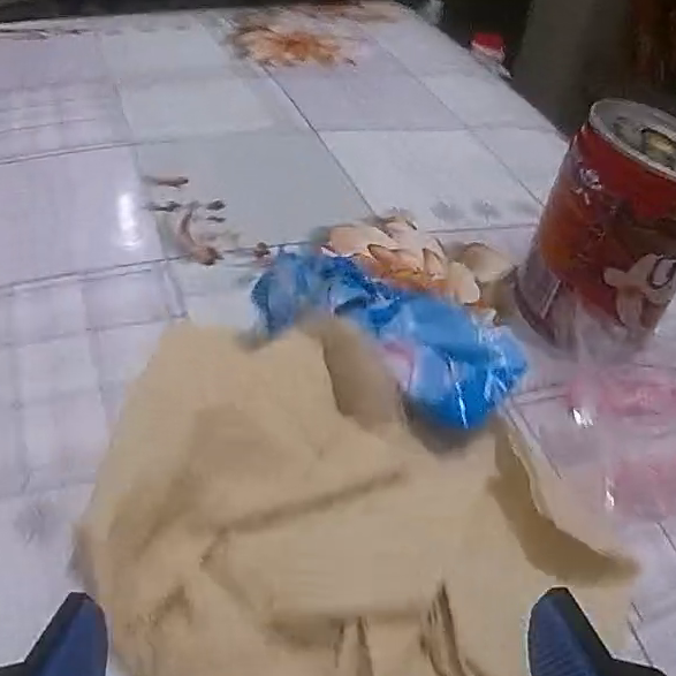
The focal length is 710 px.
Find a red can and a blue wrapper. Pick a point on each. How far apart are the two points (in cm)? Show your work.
Red can: pixel (639, 188), depth ≈ 21.9 cm
Blue wrapper: pixel (461, 364), depth ≈ 22.1 cm
Gap across the image ≈ 9.1 cm
Depth gap = 22.1 - 21.9 = 0.2 cm
Total distance = √(gap across the image² + depth gap²) = √(9.1² + 0.2²) = 9.1 cm
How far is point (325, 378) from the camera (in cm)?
21.6
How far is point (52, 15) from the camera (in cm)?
116.6
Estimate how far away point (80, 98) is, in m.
0.361
